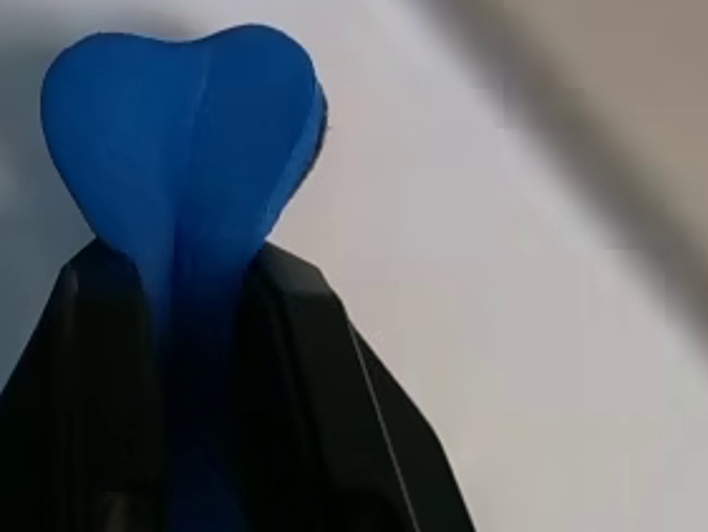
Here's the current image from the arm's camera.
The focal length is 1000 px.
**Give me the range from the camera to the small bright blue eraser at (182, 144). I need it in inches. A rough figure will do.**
About 5 inches from the camera.

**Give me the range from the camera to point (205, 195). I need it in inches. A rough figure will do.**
About 5 inches from the camera.

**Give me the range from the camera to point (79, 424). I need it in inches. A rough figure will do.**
About 3 inches from the camera.

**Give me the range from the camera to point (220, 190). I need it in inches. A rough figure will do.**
About 5 inches from the camera.

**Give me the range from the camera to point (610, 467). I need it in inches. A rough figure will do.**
About 7 inches from the camera.

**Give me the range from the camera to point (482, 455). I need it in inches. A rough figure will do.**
About 7 inches from the camera.

